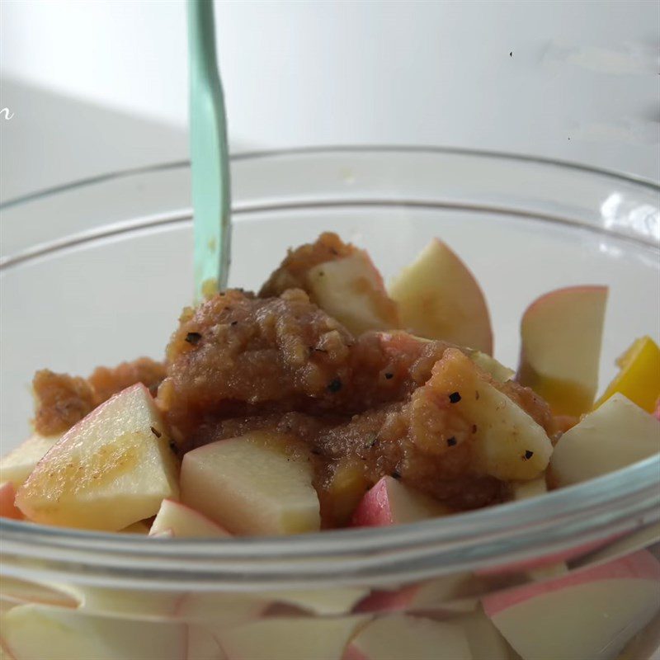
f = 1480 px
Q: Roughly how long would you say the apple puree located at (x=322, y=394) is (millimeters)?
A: Looks like 135 mm.
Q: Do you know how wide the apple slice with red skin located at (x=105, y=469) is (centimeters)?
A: It's about 3 cm across.
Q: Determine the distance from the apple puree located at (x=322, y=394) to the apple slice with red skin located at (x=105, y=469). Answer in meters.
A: Just about 0.06 m.
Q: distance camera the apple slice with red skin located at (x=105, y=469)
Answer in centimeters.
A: I'd say 36 cm.
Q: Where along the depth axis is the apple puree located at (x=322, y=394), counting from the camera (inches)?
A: Looks like 15 in.
